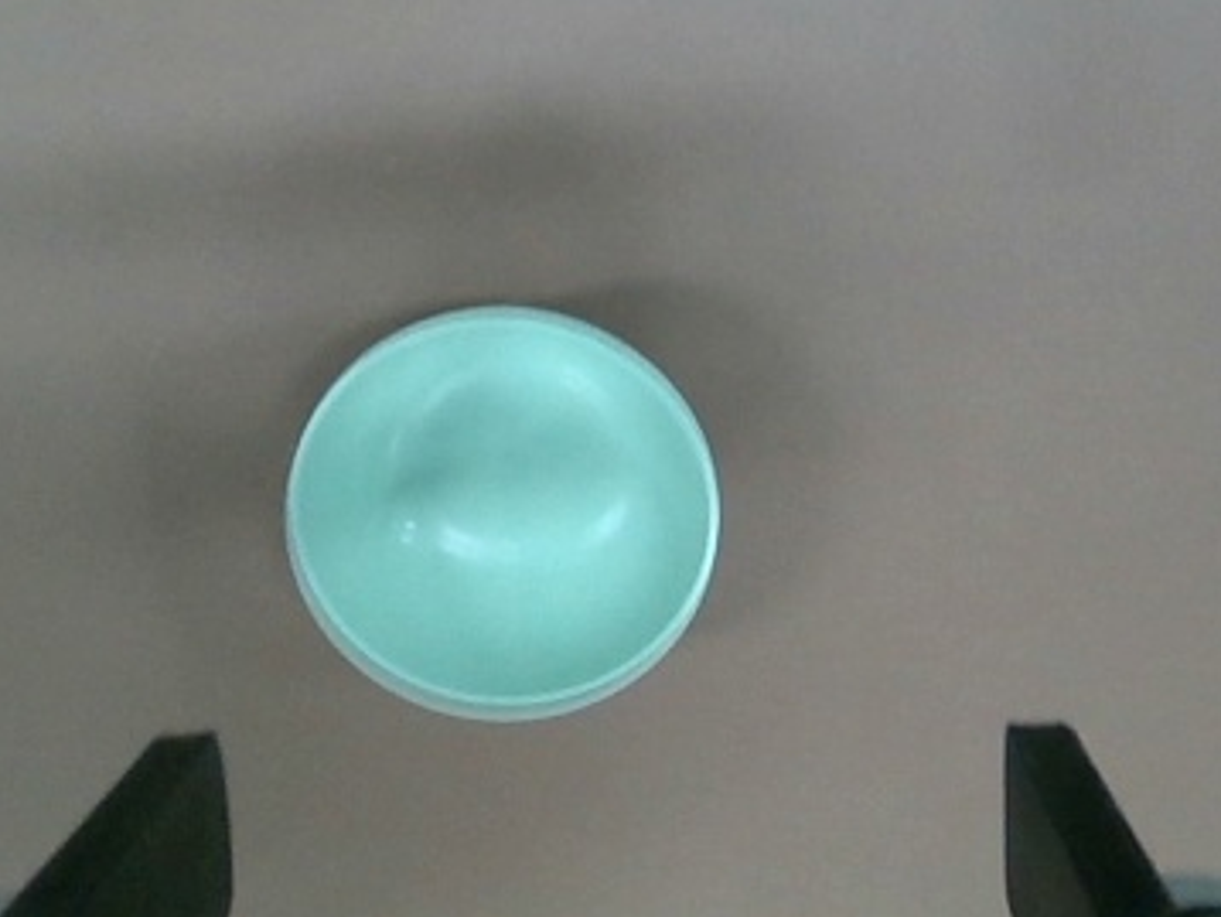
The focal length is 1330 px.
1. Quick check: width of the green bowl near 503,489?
14.1 centimeters
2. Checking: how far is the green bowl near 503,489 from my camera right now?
45.4 centimeters
